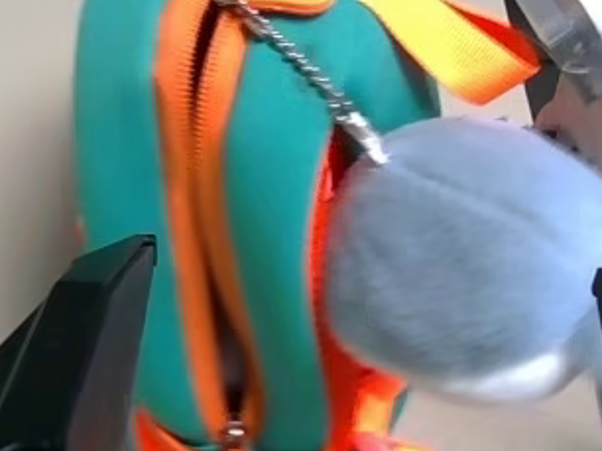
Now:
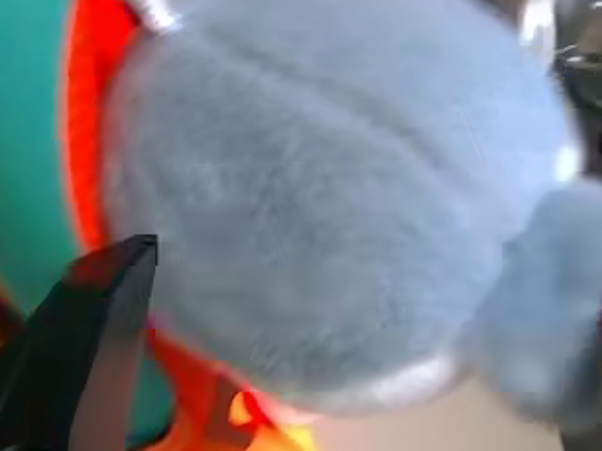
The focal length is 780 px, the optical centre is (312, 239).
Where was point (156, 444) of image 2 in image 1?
out of view
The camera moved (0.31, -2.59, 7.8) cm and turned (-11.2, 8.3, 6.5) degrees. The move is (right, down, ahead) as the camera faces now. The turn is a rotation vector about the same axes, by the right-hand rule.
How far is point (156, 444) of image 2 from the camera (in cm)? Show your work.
In image 1: out of view, so can't triangulate
Depth ≈ 19.6 cm
